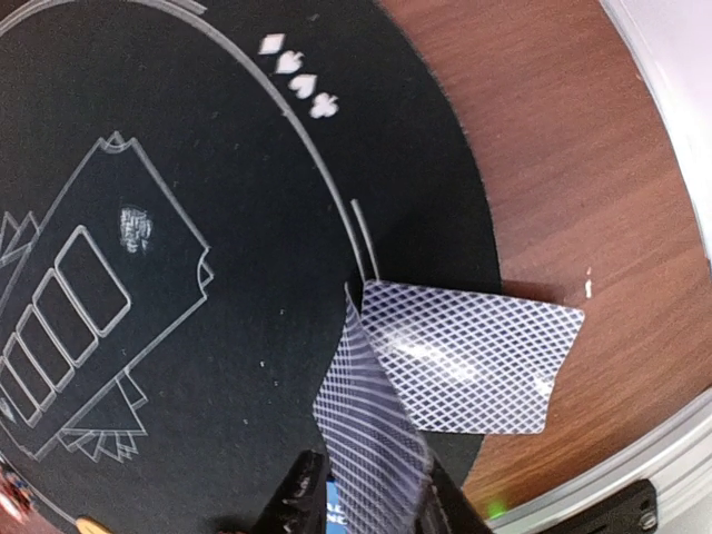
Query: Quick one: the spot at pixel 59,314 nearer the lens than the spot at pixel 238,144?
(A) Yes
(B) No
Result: (B)
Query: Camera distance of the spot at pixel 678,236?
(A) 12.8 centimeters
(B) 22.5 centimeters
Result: (A)
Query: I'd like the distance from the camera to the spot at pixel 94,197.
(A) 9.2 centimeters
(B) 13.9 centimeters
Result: (B)
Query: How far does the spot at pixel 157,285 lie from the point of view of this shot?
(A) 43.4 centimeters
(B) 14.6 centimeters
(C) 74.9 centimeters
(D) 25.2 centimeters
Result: (B)
